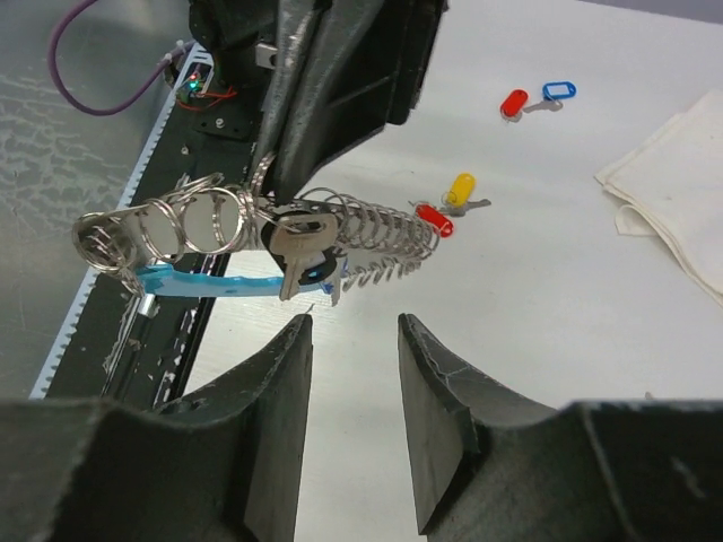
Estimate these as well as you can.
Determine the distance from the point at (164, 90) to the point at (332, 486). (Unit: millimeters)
approximately 501 millimetres
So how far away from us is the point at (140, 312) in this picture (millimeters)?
approximately 448 millimetres
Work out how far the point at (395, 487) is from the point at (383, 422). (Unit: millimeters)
approximately 57 millimetres
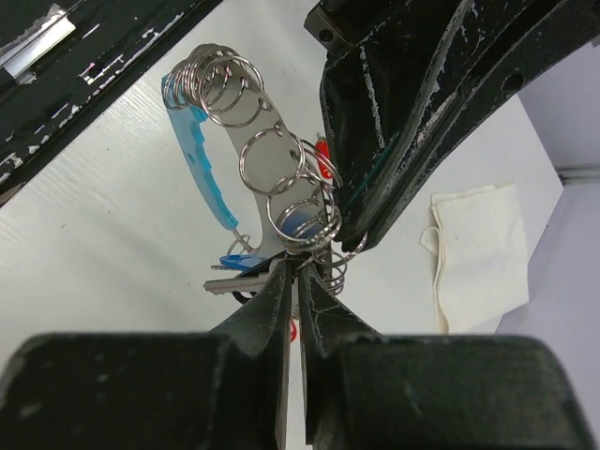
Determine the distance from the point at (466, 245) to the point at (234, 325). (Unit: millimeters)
approximately 598 millimetres
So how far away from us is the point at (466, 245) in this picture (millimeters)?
approximately 605 millimetres
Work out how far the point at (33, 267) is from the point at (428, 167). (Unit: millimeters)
approximately 346 millimetres
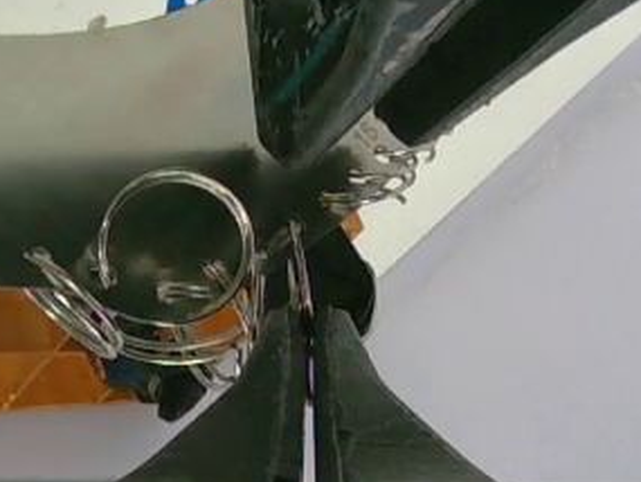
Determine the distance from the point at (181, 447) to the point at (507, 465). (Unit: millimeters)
approximately 757 millimetres
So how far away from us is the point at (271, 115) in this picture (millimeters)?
approximately 140 millimetres
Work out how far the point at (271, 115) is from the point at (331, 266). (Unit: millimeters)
approximately 30 millimetres
